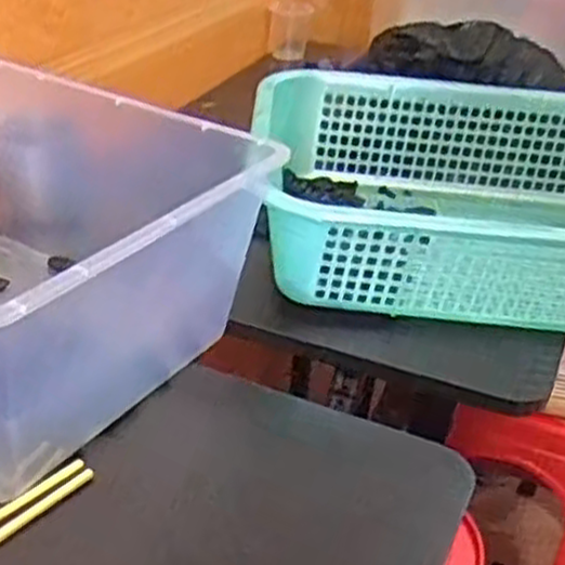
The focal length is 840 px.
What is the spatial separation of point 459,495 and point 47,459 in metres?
0.250

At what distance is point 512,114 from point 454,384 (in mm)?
344

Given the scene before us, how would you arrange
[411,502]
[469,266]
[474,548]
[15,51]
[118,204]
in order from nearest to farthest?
[411,502] → [469,266] → [118,204] → [15,51] → [474,548]

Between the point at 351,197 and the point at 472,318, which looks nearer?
the point at 472,318

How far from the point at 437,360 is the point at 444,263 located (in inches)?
2.78

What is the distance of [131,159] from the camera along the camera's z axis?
685 mm

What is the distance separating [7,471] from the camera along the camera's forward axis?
44.7 cm

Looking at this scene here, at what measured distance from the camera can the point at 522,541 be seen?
1450 millimetres

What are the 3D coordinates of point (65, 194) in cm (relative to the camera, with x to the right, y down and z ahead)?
(-19.0, -7.6, 73.7)

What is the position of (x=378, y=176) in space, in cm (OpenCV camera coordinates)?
(9.2, -10.0, 86.5)

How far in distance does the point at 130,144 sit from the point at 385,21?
844mm

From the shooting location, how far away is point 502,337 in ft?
2.170

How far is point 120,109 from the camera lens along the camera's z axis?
65.4 centimetres

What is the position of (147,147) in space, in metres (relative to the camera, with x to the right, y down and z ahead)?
(-0.106, -0.103, 0.667)

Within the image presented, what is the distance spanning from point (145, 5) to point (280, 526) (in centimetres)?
93.6

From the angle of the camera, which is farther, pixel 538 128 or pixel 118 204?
pixel 538 128

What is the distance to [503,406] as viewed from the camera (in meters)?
0.606

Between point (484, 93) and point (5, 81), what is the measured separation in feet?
1.438

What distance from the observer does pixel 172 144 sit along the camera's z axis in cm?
65.2

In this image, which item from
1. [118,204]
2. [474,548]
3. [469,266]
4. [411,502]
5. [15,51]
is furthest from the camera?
[474,548]

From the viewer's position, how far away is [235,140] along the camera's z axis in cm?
61.2

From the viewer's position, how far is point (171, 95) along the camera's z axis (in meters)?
1.403

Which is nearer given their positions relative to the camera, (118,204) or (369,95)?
(118,204)
